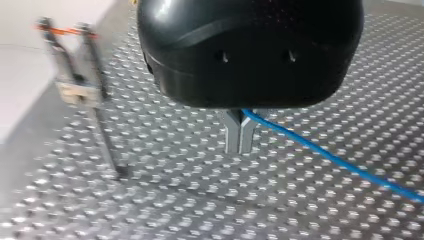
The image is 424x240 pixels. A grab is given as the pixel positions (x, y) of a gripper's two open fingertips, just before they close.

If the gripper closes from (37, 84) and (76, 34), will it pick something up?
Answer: Yes

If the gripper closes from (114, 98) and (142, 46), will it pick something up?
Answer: No

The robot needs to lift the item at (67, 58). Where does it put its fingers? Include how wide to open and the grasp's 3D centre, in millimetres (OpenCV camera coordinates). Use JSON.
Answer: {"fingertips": [[36, 63], [116, 61]], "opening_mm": 53, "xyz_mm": [-96, -45, 213]}

